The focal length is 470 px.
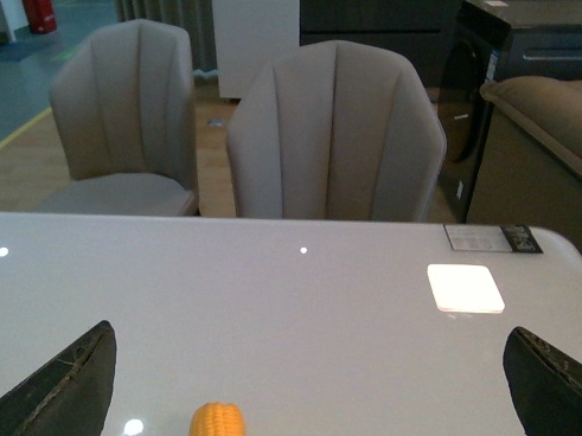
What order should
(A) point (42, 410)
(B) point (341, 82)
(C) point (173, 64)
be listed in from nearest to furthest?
1. (A) point (42, 410)
2. (B) point (341, 82)
3. (C) point (173, 64)

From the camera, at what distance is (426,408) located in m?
0.501

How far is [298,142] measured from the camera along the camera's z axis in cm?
106.9

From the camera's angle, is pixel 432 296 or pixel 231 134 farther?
pixel 231 134

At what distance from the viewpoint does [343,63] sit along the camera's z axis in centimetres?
102.6

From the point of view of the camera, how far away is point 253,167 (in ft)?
3.503

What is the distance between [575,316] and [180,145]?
44.25 inches

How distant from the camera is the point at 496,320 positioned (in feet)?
2.052

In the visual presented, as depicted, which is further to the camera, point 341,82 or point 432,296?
point 341,82

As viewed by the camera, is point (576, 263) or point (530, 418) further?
point (576, 263)

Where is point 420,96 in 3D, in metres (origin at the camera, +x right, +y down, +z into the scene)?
(0.272, -0.256, 1.016)

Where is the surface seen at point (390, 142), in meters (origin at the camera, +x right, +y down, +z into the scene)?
(0.217, -0.164, 1.051)

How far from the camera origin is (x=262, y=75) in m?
1.027

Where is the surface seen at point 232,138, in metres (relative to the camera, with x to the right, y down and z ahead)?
(-0.128, -0.175, 1.037)

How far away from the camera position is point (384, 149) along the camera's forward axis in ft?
3.490

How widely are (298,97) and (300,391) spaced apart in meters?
0.697

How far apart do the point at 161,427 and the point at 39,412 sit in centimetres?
43.6

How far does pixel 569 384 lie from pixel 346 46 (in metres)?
1.026

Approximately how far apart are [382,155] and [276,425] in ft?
2.392

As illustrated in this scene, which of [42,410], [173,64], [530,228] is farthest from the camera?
[173,64]

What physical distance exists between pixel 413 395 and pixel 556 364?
1.535ft

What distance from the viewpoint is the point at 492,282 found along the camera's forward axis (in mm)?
691

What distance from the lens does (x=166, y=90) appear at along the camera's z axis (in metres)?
1.355
